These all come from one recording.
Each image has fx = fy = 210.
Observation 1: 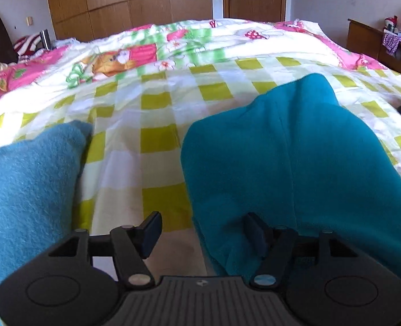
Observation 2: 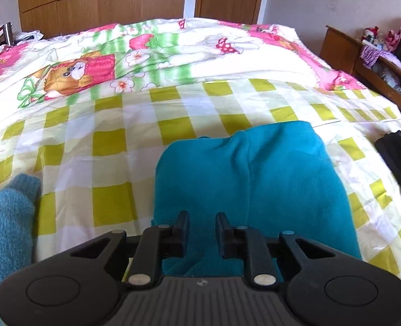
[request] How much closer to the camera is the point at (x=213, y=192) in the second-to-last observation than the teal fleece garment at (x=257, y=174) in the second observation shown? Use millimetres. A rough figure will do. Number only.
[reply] 67
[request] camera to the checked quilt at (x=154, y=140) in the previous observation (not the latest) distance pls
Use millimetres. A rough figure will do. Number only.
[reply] 280
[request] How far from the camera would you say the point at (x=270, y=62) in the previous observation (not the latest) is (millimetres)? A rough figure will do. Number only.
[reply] 451
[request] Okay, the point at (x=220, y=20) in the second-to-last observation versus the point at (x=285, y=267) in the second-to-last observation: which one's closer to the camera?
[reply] point at (x=285, y=267) in the second-to-last observation
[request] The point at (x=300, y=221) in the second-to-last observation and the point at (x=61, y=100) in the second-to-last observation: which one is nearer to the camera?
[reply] point at (x=300, y=221) in the second-to-last observation
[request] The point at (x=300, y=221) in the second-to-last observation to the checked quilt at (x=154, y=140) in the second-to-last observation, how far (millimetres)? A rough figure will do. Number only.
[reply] 210
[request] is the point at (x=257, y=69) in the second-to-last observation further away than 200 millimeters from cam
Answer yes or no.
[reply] Yes
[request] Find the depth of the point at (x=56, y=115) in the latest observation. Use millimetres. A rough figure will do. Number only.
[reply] 336
